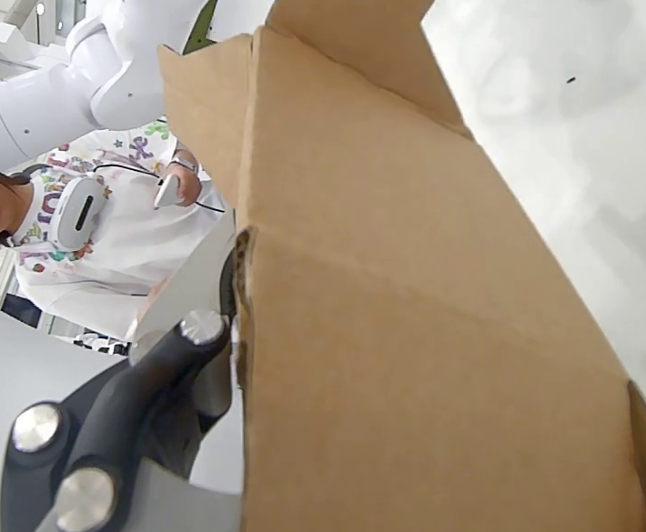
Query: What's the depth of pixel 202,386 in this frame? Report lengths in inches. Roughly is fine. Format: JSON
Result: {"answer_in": 3}
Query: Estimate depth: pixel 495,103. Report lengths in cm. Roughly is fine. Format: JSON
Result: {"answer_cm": 29}
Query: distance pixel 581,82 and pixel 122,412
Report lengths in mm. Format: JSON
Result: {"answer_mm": 264}
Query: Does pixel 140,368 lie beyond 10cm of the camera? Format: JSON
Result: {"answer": false}
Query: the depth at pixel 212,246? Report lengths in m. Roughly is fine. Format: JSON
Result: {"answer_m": 0.10}
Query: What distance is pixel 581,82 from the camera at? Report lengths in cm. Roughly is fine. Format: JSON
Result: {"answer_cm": 23}
